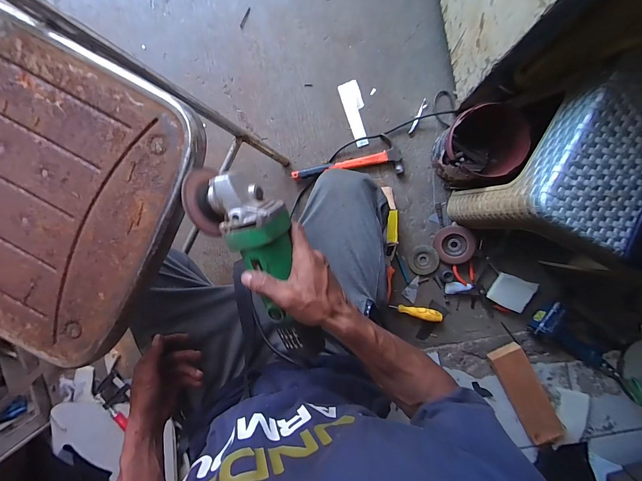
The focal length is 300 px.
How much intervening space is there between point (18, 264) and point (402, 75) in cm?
78.2

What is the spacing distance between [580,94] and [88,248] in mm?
724

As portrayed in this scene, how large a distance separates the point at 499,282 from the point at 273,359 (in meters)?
0.567

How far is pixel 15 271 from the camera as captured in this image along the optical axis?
37.2 centimetres

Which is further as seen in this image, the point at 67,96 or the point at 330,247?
the point at 330,247

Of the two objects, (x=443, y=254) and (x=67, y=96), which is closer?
(x=67, y=96)

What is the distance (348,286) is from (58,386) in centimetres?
88.6

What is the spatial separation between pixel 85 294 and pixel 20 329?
9.5 cm

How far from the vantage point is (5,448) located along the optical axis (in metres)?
0.708

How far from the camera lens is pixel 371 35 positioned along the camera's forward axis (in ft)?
2.311

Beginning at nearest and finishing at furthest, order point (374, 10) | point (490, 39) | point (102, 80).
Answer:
point (102, 80) → point (490, 39) → point (374, 10)

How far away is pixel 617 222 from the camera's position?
44.9cm

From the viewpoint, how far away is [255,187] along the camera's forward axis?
1.151ft

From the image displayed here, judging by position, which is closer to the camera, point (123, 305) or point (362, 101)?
point (123, 305)

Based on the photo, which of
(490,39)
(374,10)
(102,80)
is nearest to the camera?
(102,80)

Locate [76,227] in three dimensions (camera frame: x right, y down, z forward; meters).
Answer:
(-0.299, -0.015, 0.369)

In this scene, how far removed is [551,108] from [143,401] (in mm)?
801

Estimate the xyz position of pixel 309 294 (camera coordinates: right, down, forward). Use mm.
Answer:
(-13, 62, 340)

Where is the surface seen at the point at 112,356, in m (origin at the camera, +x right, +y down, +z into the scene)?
(-0.560, 0.311, 0.809)

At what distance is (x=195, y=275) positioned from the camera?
0.584 meters

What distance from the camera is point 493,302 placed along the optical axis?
29.36 inches

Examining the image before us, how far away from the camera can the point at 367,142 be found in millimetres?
730

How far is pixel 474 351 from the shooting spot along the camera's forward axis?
2.544 ft
